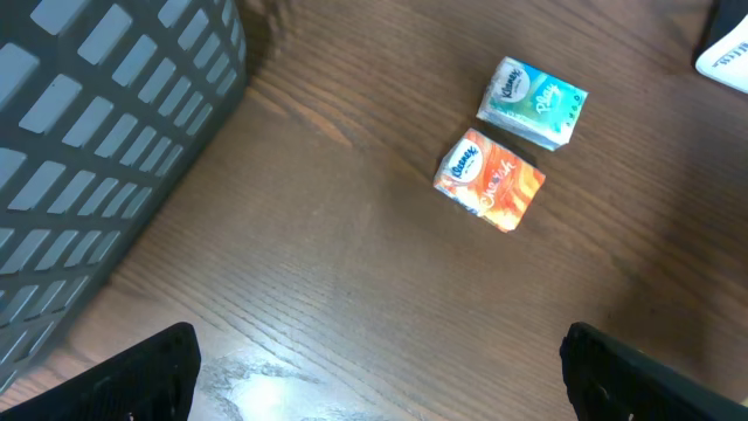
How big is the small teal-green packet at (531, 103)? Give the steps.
Physical size ≈ 7.4 cm
Endpoints: (490, 85), (574, 123)
Size in the image = sqrt((574 - 490)^2 + (123 - 85)^2) = 92 px
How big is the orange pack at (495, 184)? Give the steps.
Physical size ≈ 7.4 cm
Endpoints: (448, 155), (529, 205)
Size in the image = sqrt((529 - 448)^2 + (205 - 155)^2) = 95 px
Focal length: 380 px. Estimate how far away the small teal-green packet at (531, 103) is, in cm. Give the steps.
Depth = focal length * physical size / size in the image = 380 * 7.4 / 92 = 30.6 cm
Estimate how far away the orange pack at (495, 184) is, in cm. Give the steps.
Depth = focal length * physical size / size in the image = 380 * 7.4 / 95 = 29.6 cm
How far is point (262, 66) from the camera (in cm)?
33.3
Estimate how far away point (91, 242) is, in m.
0.238
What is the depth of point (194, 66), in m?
0.225
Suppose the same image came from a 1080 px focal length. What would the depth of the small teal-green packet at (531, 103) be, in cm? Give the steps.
Depth = focal length * physical size / size in the image = 1080 * 7.4 / 92 = 86.9 cm
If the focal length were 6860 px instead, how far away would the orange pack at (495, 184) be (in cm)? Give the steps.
Depth = focal length * physical size / size in the image = 6860 * 7.4 / 95 = 534.4 cm
